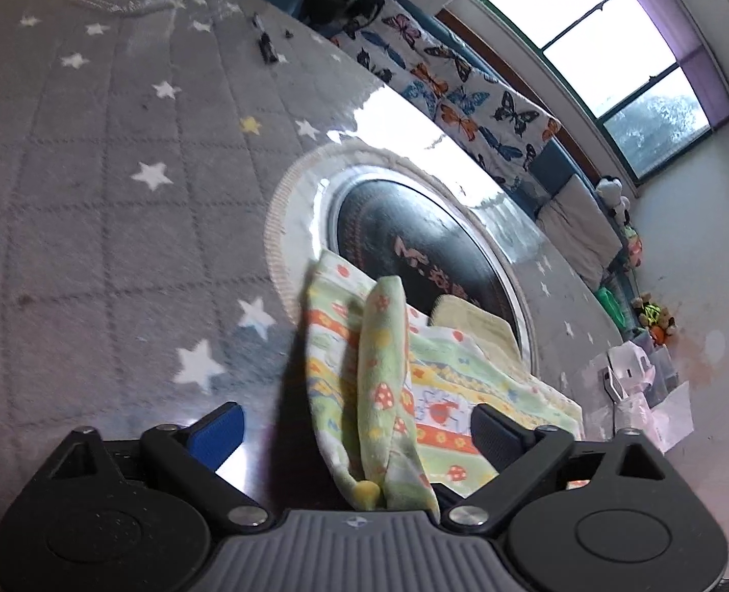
What's the distance between the grey star-patterned table cover at <102, 161> and the round black cooktop at <398, 232>, in cm?
=> 24.0 cm
What distance separates the point at <539, 274> from the point at <527, 185>, in cm?
=> 173.3 cm
Is the round black cooktop at <398, 232> or is the grey star-patterned table cover at <102, 161> the farther one from the camera?
=> The round black cooktop
How much extra depth does the point at <527, 185> have over the point at <482, 355>, in cm?
=> 171.2 cm
i need the depth for the point at <613, 229>
Use cm.
=> 201.2 cm
I want to know how far the point at <214, 446> is from the camera. Use cm.
=> 10.3 cm
Check the photo: how much farther is the point at <515, 109> than the point at <583, 320>, in cm?
=> 110.9 cm
